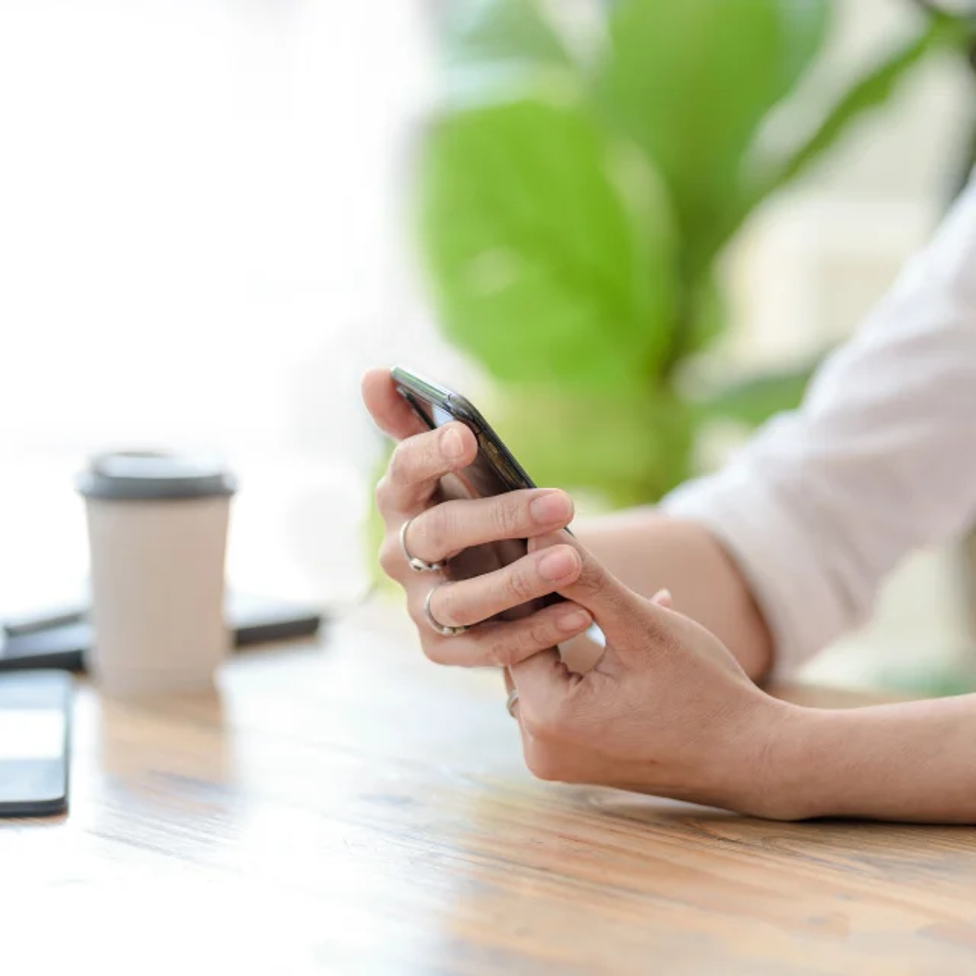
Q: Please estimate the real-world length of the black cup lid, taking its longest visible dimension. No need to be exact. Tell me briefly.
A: About 80 millimetres, I think.
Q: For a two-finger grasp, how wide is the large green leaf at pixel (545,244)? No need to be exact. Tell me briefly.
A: Somewhere near 238 millimetres.
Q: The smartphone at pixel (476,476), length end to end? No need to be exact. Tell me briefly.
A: Looks like 145 millimetres.
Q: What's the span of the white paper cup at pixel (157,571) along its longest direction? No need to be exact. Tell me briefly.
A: Maybe 120 millimetres.
